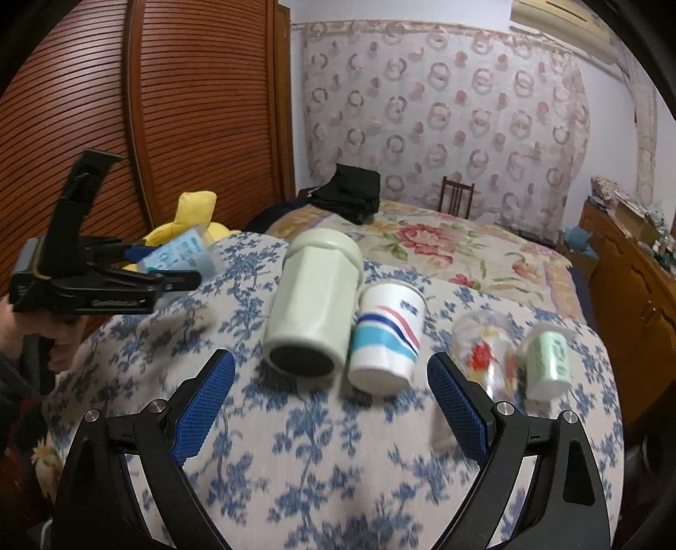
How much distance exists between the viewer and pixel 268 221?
3.334ft

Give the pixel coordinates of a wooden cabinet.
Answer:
[634, 279]

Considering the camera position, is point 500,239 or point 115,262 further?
point 500,239

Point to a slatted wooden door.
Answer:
(126,105)

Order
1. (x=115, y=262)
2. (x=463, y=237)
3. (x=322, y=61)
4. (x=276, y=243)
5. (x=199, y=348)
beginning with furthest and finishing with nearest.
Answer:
(x=322, y=61)
(x=463, y=237)
(x=276, y=243)
(x=199, y=348)
(x=115, y=262)

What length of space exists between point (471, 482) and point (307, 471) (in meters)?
0.13

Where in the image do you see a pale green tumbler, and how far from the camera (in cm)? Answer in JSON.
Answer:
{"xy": [312, 305], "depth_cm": 20.4}

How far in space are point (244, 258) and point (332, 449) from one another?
312 millimetres

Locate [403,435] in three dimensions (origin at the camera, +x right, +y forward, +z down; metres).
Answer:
(0.059, 0.178, 0.125)

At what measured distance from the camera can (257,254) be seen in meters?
0.41

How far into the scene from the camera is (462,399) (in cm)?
7.6

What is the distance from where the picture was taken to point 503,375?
0.16m

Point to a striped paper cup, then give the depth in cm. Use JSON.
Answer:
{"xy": [387, 338], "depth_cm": 19.5}

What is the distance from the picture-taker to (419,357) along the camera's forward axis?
243 millimetres

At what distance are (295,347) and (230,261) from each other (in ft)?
0.85

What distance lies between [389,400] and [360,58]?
216.0 centimetres

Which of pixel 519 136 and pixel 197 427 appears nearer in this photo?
pixel 197 427

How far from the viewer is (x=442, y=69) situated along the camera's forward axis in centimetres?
124.5

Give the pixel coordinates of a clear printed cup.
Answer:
(485, 351)

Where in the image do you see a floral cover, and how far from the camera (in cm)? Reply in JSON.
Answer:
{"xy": [456, 250], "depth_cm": 95.6}

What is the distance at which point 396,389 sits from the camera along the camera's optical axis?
7.71 inches

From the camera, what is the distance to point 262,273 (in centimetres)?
36.2

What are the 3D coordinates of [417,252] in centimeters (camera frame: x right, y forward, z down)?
(32.4, 94.3, -10.6)
